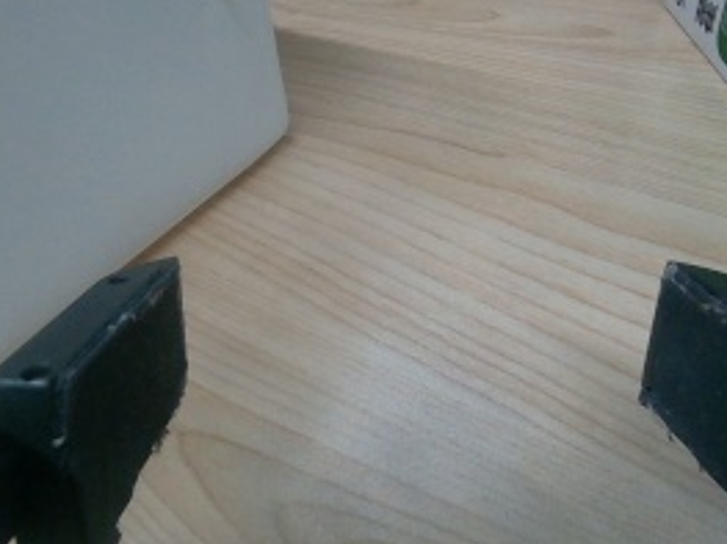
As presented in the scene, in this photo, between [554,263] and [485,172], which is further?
[485,172]

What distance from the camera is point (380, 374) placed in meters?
0.143

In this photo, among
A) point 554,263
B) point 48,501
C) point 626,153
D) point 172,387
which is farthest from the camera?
point 626,153

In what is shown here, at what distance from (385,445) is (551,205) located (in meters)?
0.089

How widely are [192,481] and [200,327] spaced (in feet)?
0.142

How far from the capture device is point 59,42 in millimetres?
129

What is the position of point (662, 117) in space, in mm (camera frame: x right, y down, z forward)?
(99, -52, 200)

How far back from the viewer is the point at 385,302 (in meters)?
0.158

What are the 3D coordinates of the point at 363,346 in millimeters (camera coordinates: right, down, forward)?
(0, 18, 149)

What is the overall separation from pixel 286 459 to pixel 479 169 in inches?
4.32

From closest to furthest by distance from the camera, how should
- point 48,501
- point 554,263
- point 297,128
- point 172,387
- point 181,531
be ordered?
1. point 48,501
2. point 172,387
3. point 181,531
4. point 554,263
5. point 297,128

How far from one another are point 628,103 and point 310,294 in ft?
0.432

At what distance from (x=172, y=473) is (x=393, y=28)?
21.3 centimetres

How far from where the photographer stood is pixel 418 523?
0.118 m

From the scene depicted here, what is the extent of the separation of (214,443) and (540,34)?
0.682 ft

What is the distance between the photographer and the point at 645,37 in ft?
0.780

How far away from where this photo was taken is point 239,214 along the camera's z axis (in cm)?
18.9

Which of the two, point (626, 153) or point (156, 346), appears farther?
point (626, 153)

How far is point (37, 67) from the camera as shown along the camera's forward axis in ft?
0.415

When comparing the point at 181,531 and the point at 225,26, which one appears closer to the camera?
the point at 181,531

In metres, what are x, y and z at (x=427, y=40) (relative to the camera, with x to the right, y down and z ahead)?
(0.027, -0.099, 0.256)

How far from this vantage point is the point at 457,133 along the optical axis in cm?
20.6

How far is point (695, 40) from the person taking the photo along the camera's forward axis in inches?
9.01
